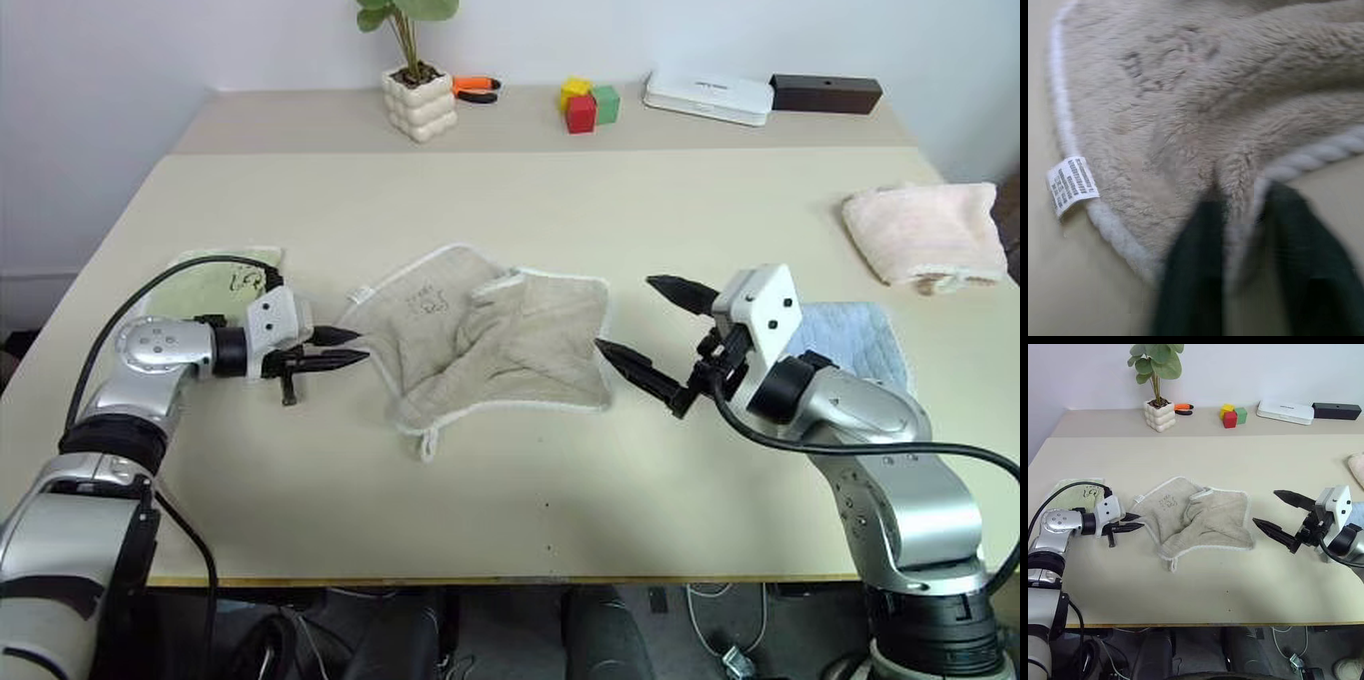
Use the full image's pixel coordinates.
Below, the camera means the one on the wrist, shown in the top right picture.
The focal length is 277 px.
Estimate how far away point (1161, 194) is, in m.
0.099
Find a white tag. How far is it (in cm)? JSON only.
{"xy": [1073, 185], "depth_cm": 10.1}
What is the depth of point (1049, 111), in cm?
12.7
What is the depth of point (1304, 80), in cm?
8.7
